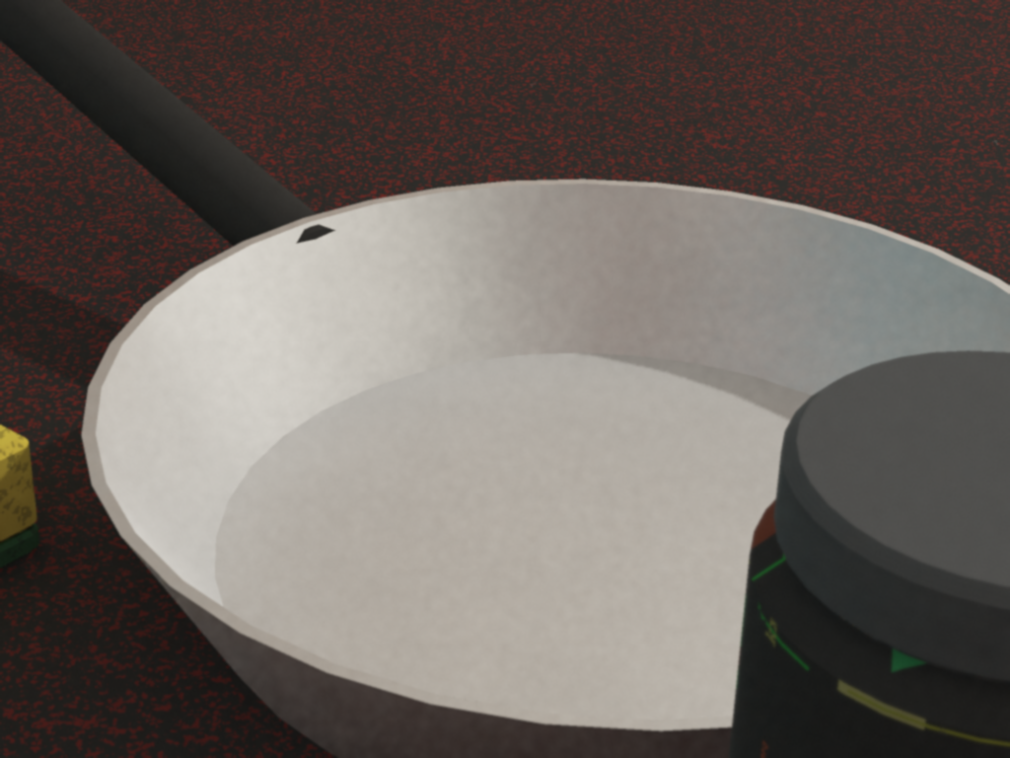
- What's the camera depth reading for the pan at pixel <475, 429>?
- Roughly 52.0 centimetres from the viewpoint.
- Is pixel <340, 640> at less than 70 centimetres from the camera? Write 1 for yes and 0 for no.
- 1
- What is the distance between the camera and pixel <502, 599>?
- I'd say 45.5 centimetres.
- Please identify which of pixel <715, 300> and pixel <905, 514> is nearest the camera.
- I'd say pixel <905, 514>.
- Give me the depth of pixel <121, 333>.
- I'd say 47.6 centimetres.
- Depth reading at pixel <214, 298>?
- 50.7 centimetres from the camera.
